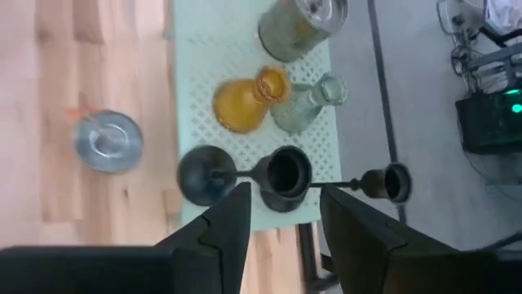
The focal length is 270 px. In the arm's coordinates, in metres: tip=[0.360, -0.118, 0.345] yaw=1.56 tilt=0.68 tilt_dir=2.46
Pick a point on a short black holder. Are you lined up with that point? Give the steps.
Short black holder: at (209, 174)
Going straight down, the gripper lands at: (188, 192)
Gap right in the image ≈ 0.020 m
Gap up in the image ≈ 0.018 m
Image right, in the arm's axes = (cos(yaw), sin(yaw)) = (cos(1.56), sin(1.56)) = (0.011, 1.000)
Image up, in the arm's axes = (-sin(yaw), cos(yaw)) = (-1.000, 0.011)
Move = gap right · image right + gap up · image up = 0.020 · (0.011, 1.000) + 0.018 · (-1.000, 0.011) = (-0.018, 0.020) m
New position = tip + move = (0.360, -0.118) + (-0.018, 0.020) = (0.342, -0.098) m
Distance to move = √((-0.018)² + 0.020²) = 0.027 m
Lined up (within 0.02 m)? 0.027 ≥ 0.02, so no
